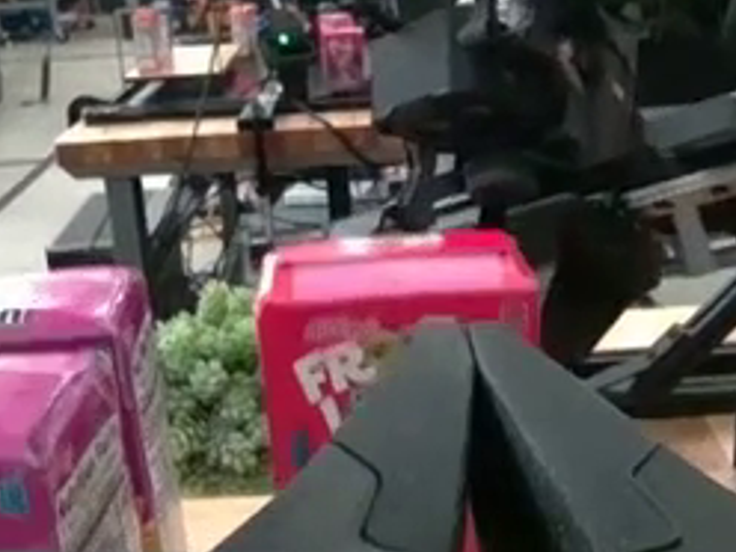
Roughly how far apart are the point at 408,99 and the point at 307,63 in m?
1.394

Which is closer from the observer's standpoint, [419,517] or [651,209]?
[419,517]

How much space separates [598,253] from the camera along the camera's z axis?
33.5 cm

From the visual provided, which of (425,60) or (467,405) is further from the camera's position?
(425,60)

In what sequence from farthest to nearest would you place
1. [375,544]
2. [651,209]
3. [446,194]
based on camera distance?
[446,194], [651,209], [375,544]

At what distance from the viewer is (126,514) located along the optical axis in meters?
0.232

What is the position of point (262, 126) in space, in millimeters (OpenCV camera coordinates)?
(-178, -255, 1617)

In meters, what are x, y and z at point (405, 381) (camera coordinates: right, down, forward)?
(0.003, 0.009, 0.087)

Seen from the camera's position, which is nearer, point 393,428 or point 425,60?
point 393,428

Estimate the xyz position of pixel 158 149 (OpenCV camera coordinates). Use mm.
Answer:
(-356, -217, 1636)

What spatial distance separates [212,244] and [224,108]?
95.7 cm

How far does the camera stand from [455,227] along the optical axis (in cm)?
35.9

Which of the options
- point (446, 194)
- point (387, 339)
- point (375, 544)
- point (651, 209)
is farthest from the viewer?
point (446, 194)

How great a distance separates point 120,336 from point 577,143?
181mm

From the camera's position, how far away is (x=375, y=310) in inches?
9.42

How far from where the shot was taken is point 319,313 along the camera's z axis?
240 millimetres

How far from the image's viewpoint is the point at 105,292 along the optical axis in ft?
0.830

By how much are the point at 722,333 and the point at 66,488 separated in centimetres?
56.9

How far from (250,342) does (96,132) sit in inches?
48.25

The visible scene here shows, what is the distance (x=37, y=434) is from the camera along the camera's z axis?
0.640ft

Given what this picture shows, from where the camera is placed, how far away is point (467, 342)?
0.098 m

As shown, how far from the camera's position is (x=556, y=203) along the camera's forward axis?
0.335 m

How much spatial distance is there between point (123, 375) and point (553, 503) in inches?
7.15
